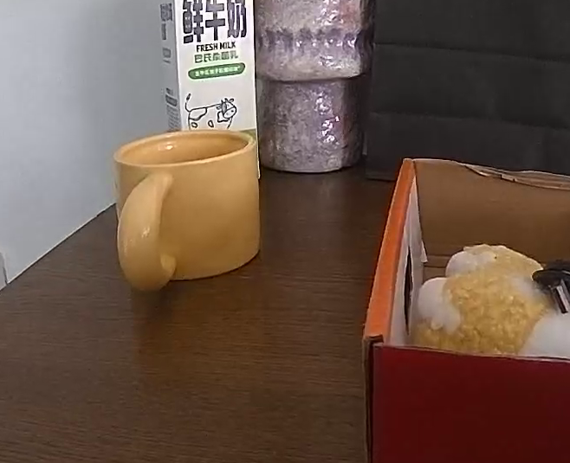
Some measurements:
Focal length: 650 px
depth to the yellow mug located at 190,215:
391 mm
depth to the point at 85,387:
303 mm
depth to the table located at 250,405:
283 mm
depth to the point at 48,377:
312 mm
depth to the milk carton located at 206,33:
548 mm
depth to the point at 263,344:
333 mm
